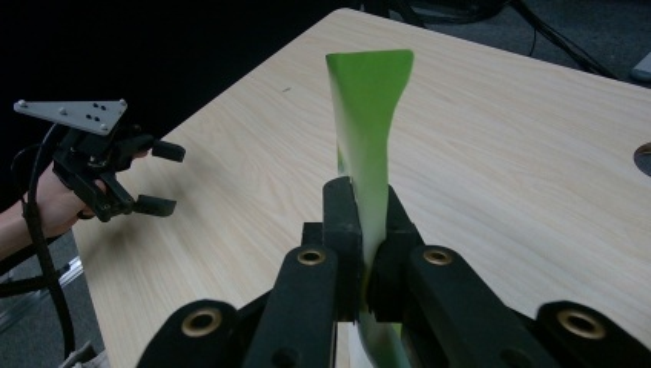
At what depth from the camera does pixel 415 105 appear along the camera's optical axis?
43.5 cm

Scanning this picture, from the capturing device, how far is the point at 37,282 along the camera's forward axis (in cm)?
122.9

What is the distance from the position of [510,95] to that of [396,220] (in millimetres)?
390

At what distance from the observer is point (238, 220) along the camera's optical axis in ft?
1.336

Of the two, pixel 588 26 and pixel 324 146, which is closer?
pixel 324 146

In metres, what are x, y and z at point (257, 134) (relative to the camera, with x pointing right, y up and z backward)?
(-0.099, 0.075, -0.494)

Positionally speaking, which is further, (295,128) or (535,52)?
(535,52)

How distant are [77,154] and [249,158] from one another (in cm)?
19.6

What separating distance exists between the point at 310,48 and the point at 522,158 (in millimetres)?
399

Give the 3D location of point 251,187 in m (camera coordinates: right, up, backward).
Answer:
(-0.095, -0.004, -0.434)

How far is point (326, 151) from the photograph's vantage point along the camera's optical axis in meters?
0.432

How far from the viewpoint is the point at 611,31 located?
124.8 centimetres

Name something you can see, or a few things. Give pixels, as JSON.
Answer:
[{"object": "bag", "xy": [370, 131]}]

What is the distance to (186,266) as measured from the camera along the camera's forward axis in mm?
390

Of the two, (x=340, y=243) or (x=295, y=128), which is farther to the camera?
(x=295, y=128)

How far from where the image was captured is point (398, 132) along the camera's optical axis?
0.414m

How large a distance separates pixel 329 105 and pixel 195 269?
283mm

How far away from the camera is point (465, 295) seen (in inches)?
2.37
